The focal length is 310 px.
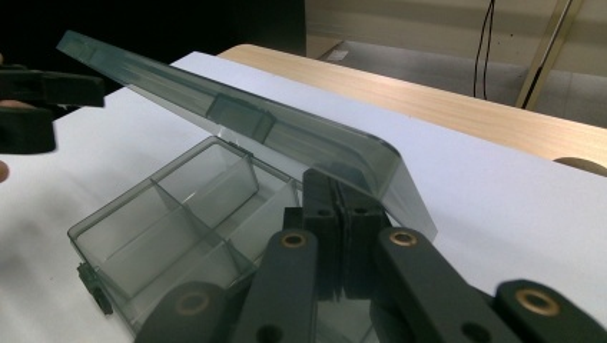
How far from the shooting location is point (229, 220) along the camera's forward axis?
0.252 meters

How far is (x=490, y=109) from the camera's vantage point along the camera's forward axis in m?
0.358

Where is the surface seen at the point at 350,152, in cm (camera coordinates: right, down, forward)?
(1.3, -0.5, 8.3)

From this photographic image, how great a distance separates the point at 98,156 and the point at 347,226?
359 millimetres

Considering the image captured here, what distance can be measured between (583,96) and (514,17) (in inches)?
23.65

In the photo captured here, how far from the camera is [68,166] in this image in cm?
33.7

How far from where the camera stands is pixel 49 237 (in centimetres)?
26.3

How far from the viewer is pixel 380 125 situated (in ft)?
1.055

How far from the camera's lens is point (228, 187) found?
0.242 meters

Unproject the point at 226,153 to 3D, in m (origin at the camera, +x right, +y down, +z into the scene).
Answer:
(-0.066, -0.015, 0.269)

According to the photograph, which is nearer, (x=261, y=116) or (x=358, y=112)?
(x=261, y=116)

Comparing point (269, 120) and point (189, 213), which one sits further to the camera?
point (189, 213)

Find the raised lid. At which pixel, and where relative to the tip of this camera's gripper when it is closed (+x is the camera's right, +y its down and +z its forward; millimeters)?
(236, 119), offset (-32, -25, -3)

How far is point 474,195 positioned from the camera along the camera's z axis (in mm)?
243

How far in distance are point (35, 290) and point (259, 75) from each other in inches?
13.14

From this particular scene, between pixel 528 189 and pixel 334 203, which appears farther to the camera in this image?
pixel 528 189

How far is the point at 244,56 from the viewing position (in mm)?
547

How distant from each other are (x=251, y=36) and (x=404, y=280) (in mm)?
1151
